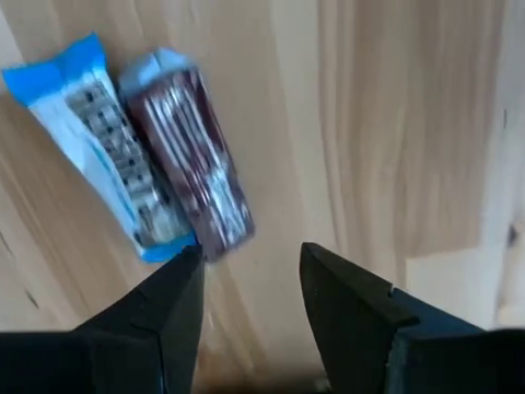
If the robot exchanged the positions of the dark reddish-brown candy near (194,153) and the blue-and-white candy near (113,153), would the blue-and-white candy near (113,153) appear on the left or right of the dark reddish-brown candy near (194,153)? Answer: right
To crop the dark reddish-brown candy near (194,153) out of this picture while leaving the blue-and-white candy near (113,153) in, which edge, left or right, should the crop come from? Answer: right
